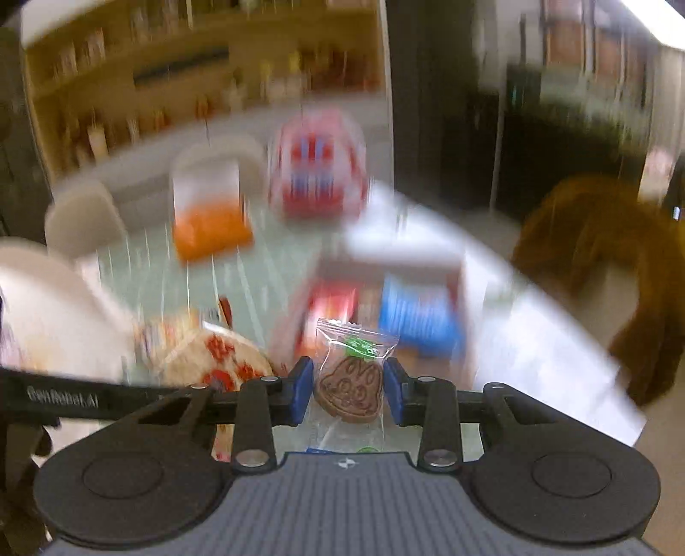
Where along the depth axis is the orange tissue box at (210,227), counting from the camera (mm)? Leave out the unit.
543
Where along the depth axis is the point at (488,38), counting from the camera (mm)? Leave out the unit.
1562
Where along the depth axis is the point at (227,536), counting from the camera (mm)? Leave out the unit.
34
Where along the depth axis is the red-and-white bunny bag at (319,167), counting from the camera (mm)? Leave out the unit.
573
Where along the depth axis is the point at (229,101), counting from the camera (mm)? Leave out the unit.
1266
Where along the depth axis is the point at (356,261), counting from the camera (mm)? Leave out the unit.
412
